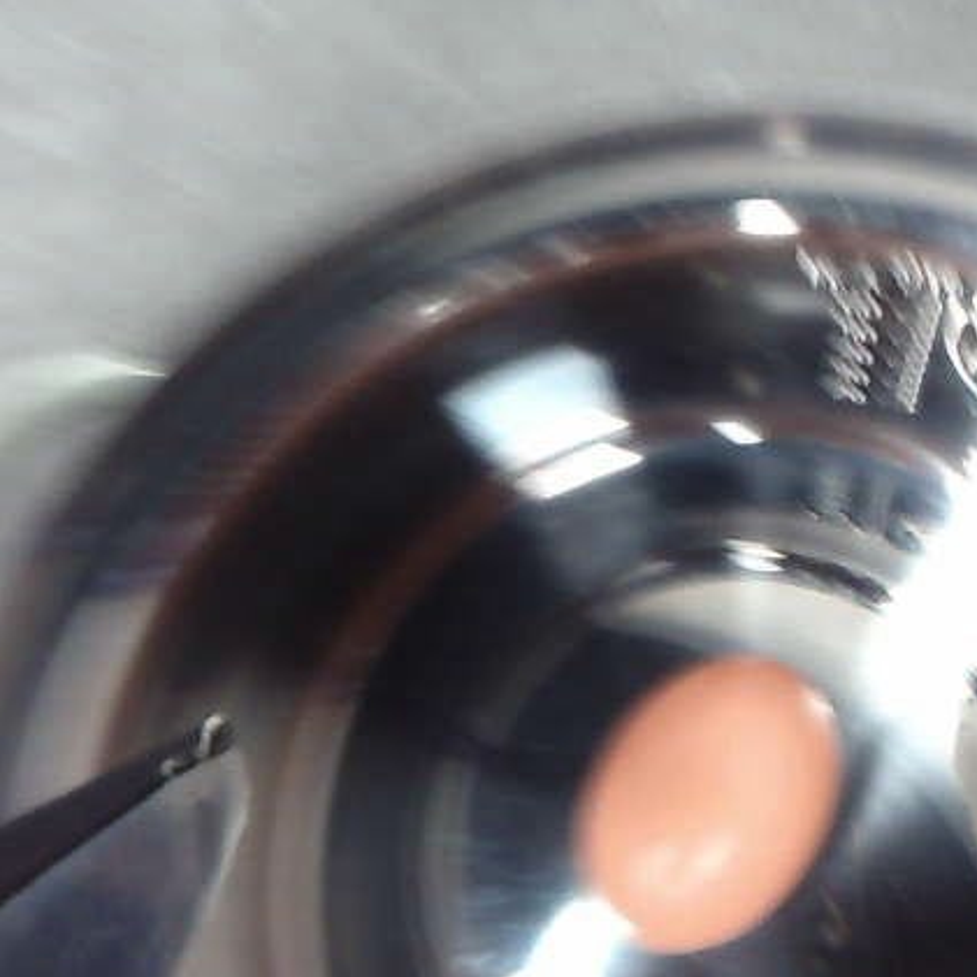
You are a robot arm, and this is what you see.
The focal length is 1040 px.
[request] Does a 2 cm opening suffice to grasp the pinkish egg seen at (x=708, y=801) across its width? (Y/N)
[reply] N
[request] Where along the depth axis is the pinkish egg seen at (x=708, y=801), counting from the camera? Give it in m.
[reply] 0.187 m
